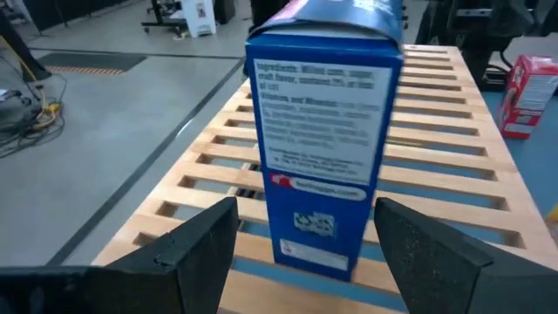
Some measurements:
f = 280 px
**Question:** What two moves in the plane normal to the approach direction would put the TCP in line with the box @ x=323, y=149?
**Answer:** 0.006 m to the right and 0.022 m up.

